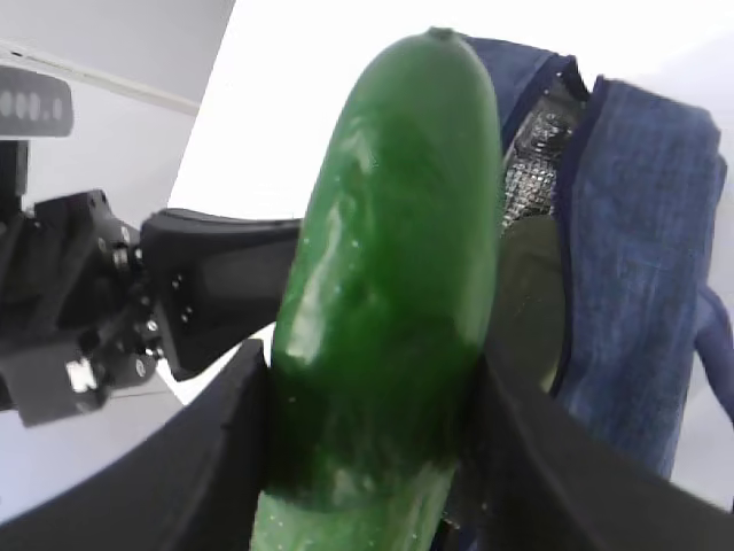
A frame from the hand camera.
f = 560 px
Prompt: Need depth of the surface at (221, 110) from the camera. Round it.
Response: Roughly 64 cm

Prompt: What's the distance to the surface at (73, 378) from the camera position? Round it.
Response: Roughly 20 cm

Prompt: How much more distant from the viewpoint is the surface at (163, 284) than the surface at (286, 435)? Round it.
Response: Roughly 12 cm

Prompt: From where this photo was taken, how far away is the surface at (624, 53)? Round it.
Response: Roughly 35 cm

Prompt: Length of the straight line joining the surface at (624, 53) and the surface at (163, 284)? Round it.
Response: Roughly 31 cm

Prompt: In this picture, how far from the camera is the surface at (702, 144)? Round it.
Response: Roughly 17 cm

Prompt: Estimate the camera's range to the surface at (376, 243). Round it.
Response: Roughly 9 cm

